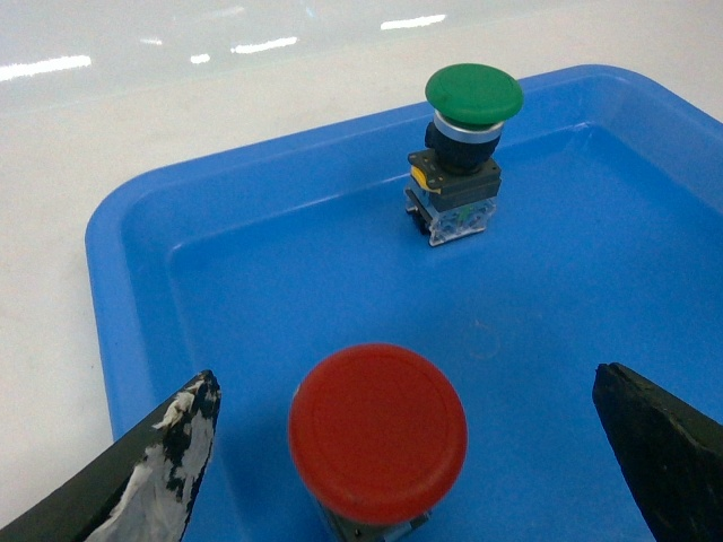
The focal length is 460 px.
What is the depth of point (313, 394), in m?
0.097
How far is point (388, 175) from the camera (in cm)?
25.1
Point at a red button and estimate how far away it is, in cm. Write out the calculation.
Pixel: (379, 430)
Edge pixels: (330, 357), (428, 515)
Span in pixels = √((428 − 330)² + (515 − 357)²) = 186 px
Actual span ≈ 3.8 cm
Depth = focal length × actual span ÷ span in pixels = 460 × 3.8 ÷ 186 = 9.4 cm
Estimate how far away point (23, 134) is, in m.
0.278
